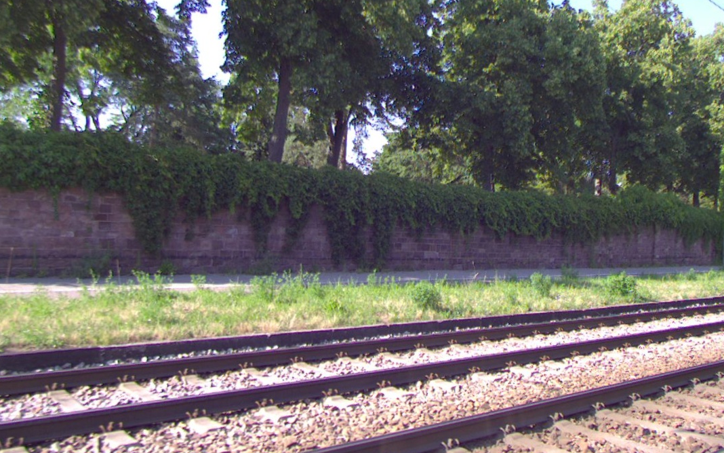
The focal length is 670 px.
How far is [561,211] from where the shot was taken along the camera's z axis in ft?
85.1

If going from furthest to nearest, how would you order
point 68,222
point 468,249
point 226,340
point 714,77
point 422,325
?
point 714,77
point 468,249
point 68,222
point 422,325
point 226,340

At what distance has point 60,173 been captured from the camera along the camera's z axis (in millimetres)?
13836

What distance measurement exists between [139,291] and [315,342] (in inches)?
120

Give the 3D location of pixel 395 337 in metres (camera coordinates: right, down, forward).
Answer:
(0.46, 1.48, 9.33)

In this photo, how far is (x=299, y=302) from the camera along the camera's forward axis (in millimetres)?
9679

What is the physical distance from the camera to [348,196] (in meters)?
18.9

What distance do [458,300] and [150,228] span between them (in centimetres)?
740

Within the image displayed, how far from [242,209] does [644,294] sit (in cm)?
969

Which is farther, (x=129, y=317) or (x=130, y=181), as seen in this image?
(x=130, y=181)

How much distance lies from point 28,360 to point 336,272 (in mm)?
12238

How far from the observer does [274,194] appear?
17205 millimetres

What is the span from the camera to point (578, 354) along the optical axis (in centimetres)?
839

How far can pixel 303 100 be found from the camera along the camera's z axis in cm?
2022

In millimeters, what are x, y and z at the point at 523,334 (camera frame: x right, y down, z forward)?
(2446, 1580, 10191)

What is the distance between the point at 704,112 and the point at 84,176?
4204 centimetres

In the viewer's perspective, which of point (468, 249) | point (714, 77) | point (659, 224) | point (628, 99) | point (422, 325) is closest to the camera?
point (422, 325)

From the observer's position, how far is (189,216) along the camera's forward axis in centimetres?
1586

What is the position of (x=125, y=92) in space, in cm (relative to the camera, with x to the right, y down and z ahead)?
(-1543, -835, 4397)

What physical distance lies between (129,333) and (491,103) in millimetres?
21062

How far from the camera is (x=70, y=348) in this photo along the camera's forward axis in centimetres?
677

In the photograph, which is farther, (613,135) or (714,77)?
(714,77)

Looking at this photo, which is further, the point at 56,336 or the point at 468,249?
the point at 468,249
